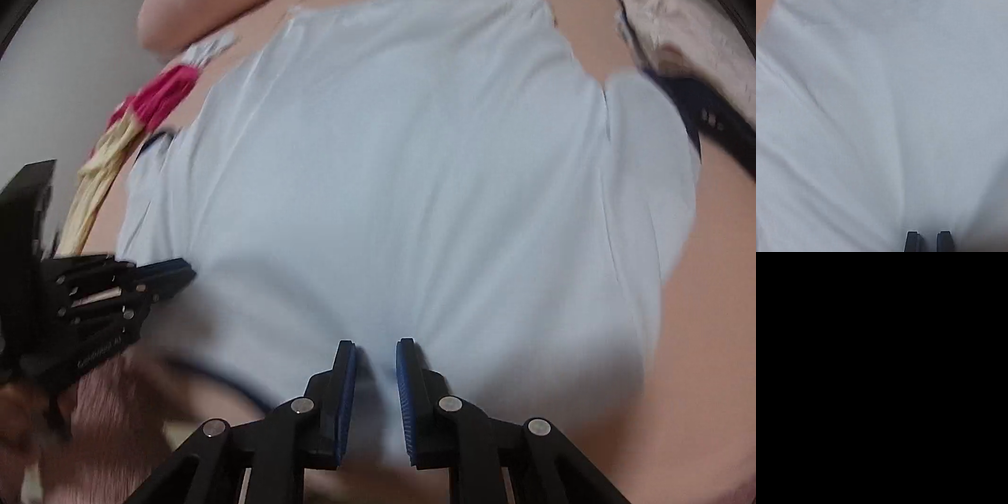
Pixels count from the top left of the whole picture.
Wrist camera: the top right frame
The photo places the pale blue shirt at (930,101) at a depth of 5.8 inches.
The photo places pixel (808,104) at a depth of 6.4 inches.
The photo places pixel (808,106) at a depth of 6.4 inches.
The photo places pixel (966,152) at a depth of 5.1 inches.
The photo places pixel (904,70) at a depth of 6.2 inches.
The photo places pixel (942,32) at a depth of 6.3 inches.
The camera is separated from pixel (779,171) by 6.0 inches.
